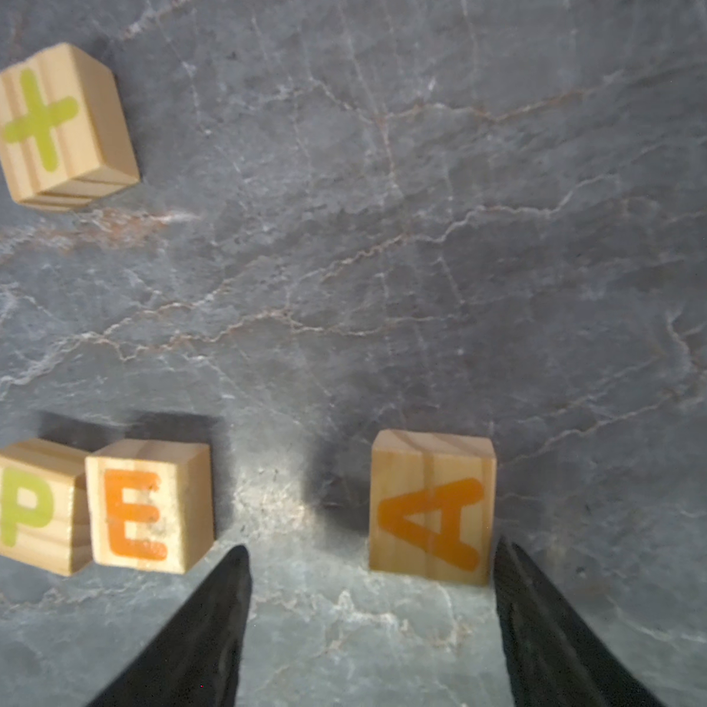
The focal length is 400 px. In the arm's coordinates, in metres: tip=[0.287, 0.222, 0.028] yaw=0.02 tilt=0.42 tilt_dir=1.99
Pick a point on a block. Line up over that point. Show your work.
Block: pixel (52, 101)
Where the gripper would land: (371, 572)
Gap right in the image ≈ -0.083 m
Gap up in the image ≈ 0.107 m
Image right, in the arm's axes = (cos(yaw), sin(yaw)) = (cos(0.02), sin(0.02)) = (1.000, 0.020)
Image up, in the arm's axes = (-sin(yaw), cos(yaw)) = (-0.020, 1.000)
Move = gap right × image right + gap up × image up = -0.083 × (1.000, 0.020) + 0.107 × (-0.020, 1.000) = (-0.085, 0.105) m
Goal = tip + move = (0.287, 0.222) + (-0.085, 0.105) = (0.202, 0.327) m
Length of the move = √((-0.085)² + 0.105²) = 0.135 m
Lined up already (within 0.02 m)? 0.135 ≥ 0.02, so no
